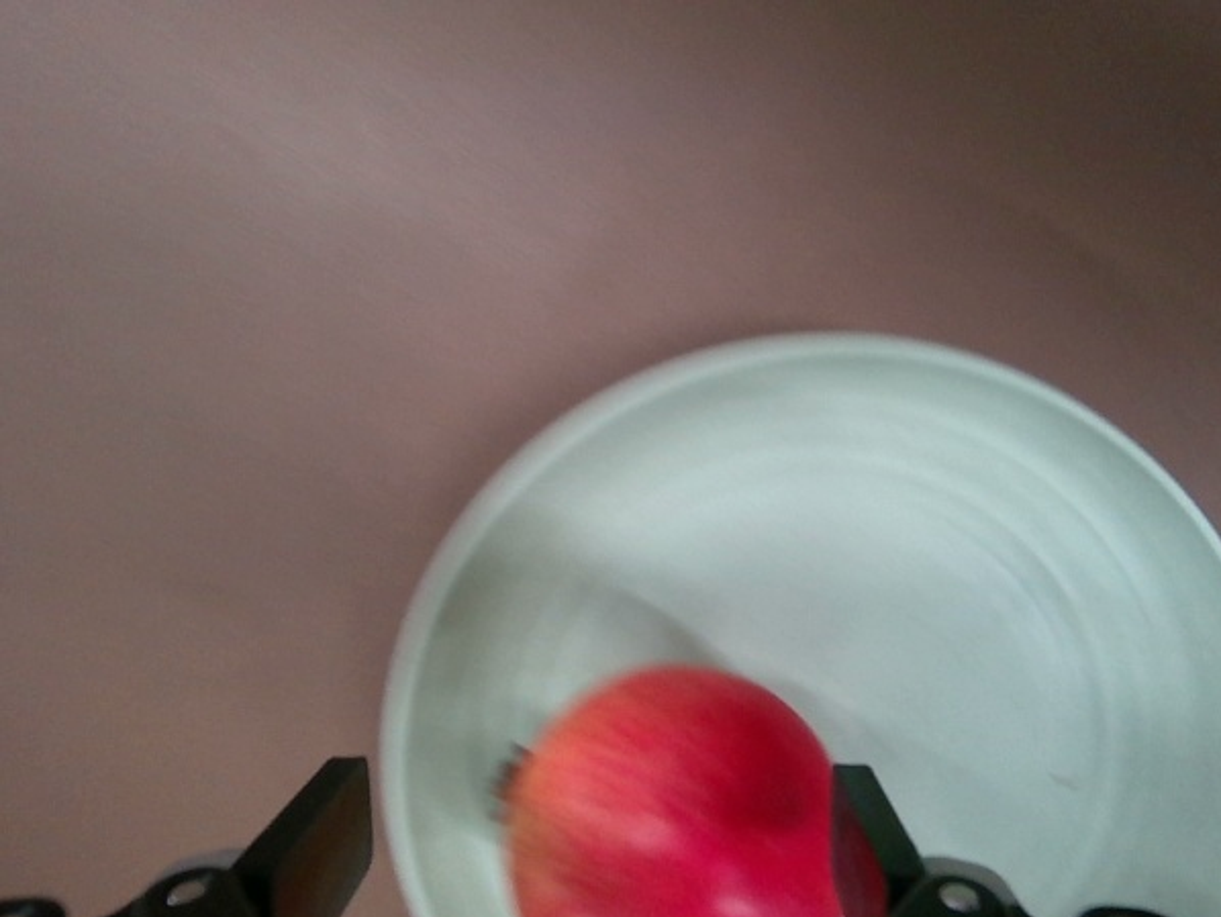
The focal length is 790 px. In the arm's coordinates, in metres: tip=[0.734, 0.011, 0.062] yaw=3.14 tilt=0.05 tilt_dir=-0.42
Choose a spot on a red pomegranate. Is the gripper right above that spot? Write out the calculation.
Red pomegranate: pixel (668, 807)
Where the gripper would land: (610, 763)
Offset right in the image ≈ 0.013 m
Offset up in the image ≈ -0.008 m
Image right, in the arm's axes = (cos(yaw), sin(yaw)) = (cos(3.14), sin(3.14)) = (-1.000, 0.002)
Image up, in the arm's axes = (-sin(yaw), cos(yaw)) = (-0.002, -1.000)
Move = offset right × image right + offset up × image up = 0.013 × (-1.000, 0.002) + (-0.008) × (-0.002, -1.000) = (-0.013, 0.008) m
Goal = tip + move = (0.734, 0.011) + (-0.013, 0.008) = (0.721, 0.019) m
Length of the move = √((-0.013)² + 0.008²) = 0.015 m
Lined up (within 0.02 m)? 0.015 < 0.02, so yes
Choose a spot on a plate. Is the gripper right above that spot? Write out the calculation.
Plate: pixel (887, 529)
Where the gripper would land: (610, 763)
Offset right in the image ≈ 0.072 m
Offset up in the image ≈ 0.044 m
Image right, in the arm's axes = (cos(yaw), sin(yaw)) = (cos(3.14), sin(3.14)) = (-1.000, 0.002)
Image up, in the arm's axes = (-sin(yaw), cos(yaw)) = (-0.002, -1.000)
Move = offset right × image right + offset up × image up = 0.072 × (-1.000, 0.002) + 0.044 × (-0.002, -1.000) = (-0.072, -0.044) m
Goal = tip + move = (0.734, 0.011) + (-0.072, -0.044) = (0.662, -0.033) m
Length of the move = √((-0.072)² + (-0.044)²) = 0.084 m
Lined up (within 0.02 m)? 0.084 ≥ 0.02, so no
